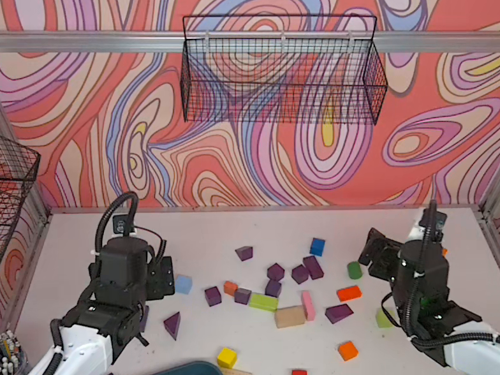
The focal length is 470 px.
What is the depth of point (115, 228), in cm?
73.5
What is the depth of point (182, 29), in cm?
86.5
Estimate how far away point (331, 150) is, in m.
1.14
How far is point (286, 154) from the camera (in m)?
1.15
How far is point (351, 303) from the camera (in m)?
1.04
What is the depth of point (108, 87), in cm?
100.1
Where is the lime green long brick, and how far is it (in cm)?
(269, 303), 103.9 cm
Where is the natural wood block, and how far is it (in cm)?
(287, 317), 101.7 cm
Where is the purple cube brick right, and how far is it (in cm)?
(314, 269), 109.6 cm
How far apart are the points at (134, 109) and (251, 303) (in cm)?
50.6
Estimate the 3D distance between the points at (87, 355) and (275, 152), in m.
0.75
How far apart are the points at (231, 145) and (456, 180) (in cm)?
59.2
